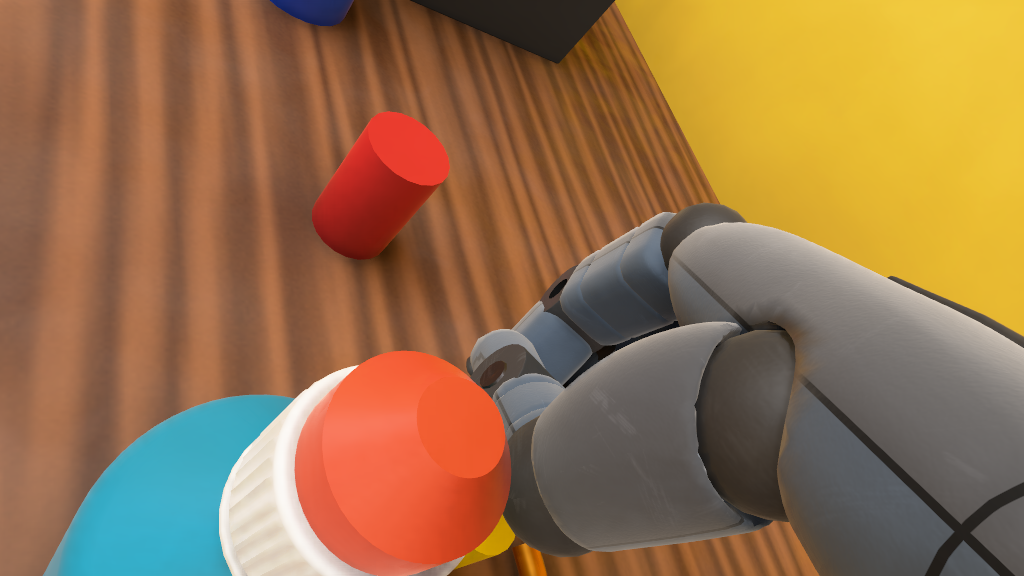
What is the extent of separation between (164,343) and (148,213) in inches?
1.91

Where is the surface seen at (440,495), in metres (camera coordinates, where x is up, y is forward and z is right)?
(-0.019, 0.054, -0.007)

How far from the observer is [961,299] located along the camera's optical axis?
2.095 feet

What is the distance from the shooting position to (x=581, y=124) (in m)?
0.436

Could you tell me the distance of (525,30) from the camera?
0.422 m

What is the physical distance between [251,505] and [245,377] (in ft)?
0.471

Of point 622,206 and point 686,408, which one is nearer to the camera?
point 686,408

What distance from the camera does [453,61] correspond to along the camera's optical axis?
0.370 m

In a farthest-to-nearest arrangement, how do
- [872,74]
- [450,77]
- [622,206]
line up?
1. [872,74]
2. [622,206]
3. [450,77]

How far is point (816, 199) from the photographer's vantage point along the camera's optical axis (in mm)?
756

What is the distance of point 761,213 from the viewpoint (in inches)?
31.85

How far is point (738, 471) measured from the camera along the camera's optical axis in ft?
0.221

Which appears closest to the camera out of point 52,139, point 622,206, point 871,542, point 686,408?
point 871,542

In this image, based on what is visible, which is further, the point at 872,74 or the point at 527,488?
the point at 872,74

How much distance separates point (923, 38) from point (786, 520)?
0.811 metres

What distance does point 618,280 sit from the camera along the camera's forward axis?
12.5 centimetres

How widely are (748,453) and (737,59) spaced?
903 mm

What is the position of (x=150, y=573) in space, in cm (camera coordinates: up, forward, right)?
(-3.6, 7.5, -4.5)

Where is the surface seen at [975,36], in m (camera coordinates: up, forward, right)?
(0.271, 0.641, 0.500)

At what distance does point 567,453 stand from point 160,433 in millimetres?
61

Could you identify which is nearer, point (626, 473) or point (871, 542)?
point (871, 542)

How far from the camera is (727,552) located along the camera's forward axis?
0.298 m

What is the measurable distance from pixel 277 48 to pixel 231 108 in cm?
5.2
